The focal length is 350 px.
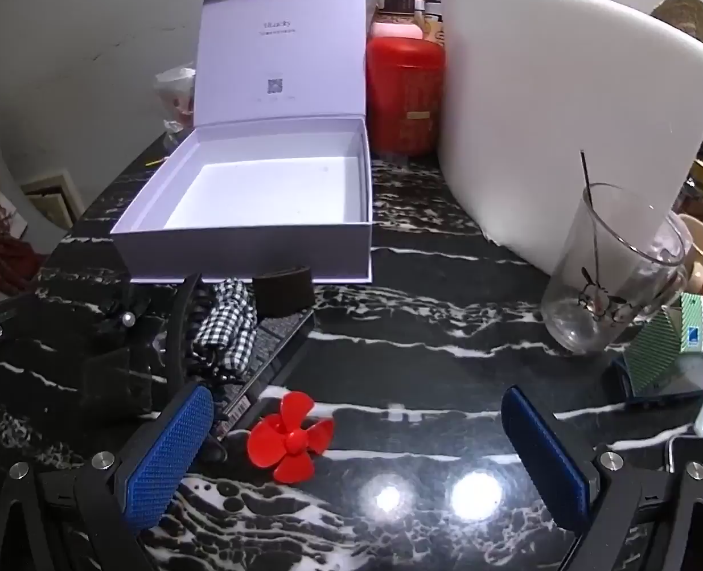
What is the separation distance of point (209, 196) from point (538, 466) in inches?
15.63

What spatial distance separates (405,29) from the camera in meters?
0.399

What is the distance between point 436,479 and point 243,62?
1.562 feet

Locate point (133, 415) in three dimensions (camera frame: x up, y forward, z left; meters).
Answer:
(-0.088, 0.193, 0.148)

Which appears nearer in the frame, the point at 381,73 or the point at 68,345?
the point at 68,345

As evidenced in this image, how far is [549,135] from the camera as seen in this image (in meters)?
0.226

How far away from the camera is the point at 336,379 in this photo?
226 millimetres

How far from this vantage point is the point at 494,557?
0.459 ft

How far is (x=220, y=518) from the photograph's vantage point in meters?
0.158

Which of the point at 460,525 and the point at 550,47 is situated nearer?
the point at 460,525

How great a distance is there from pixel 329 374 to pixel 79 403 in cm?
20.0

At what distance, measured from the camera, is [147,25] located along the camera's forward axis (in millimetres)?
460

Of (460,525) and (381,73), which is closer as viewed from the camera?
(460,525)

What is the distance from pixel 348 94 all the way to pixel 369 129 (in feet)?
0.193

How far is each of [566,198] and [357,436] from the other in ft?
0.771

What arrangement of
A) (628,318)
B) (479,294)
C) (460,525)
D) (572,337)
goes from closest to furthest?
(460,525), (628,318), (572,337), (479,294)

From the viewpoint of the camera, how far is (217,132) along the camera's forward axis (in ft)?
1.305

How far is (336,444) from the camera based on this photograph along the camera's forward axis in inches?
7.66

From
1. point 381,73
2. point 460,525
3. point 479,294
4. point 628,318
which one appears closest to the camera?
point 460,525

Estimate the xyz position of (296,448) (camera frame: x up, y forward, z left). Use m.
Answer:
(-0.088, 0.173, 0.030)

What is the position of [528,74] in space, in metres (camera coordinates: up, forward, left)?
(0.169, 0.217, -0.141)

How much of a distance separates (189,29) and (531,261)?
0.687 meters

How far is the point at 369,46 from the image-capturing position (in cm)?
35.6
